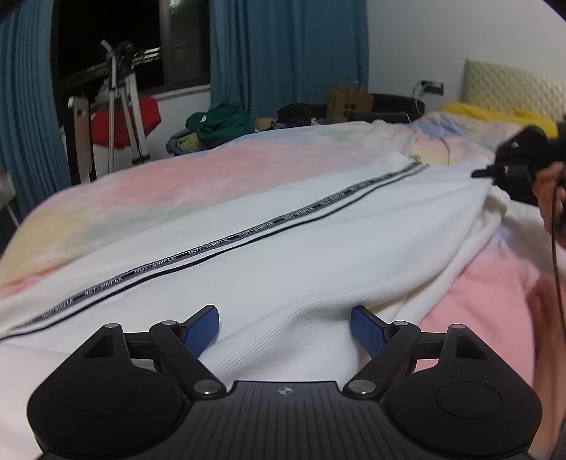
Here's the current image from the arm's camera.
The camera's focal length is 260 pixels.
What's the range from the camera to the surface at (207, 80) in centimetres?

164

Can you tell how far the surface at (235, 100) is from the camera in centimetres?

167

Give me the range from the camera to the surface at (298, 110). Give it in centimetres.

149

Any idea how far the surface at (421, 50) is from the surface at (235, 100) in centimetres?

148

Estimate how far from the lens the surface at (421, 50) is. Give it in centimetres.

137

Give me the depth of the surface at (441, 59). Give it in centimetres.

128

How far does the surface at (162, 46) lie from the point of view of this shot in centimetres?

145

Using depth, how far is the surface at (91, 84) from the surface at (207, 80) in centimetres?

118

